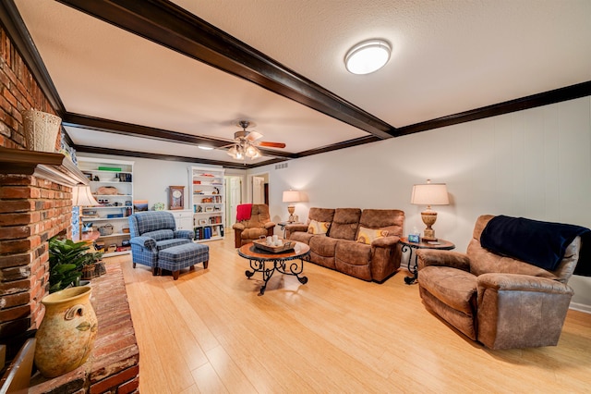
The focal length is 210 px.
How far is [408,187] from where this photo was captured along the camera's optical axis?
3.48m

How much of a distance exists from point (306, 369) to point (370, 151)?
353 centimetres

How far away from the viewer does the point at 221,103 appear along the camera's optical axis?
8.13ft

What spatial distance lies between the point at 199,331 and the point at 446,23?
309cm

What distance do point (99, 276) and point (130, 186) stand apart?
3.44 m

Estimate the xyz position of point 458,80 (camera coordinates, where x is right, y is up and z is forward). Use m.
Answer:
(1.61, 1.15, 2.08)

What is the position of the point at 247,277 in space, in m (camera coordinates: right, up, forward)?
(-0.74, -1.23, 3.18)

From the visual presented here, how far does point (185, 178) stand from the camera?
572cm

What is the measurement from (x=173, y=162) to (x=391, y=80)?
542 centimetres

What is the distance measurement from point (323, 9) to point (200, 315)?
2807 mm

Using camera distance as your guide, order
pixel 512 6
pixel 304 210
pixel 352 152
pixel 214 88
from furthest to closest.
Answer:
1. pixel 304 210
2. pixel 352 152
3. pixel 214 88
4. pixel 512 6

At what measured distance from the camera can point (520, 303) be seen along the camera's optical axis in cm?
162

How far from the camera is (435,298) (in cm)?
213

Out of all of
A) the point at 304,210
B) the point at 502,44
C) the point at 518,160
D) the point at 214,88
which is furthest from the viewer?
the point at 304,210

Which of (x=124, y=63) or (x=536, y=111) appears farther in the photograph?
(x=536, y=111)

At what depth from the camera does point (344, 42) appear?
152cm

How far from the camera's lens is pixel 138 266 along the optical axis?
3.73 meters

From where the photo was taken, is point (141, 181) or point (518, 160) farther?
point (141, 181)

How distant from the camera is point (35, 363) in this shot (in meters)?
0.97

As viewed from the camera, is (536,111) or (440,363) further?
(536,111)

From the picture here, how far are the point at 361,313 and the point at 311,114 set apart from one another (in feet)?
8.22

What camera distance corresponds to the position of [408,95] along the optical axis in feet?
7.80

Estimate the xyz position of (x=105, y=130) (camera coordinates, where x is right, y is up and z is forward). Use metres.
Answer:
(-2.76, 0.96, 3.06)
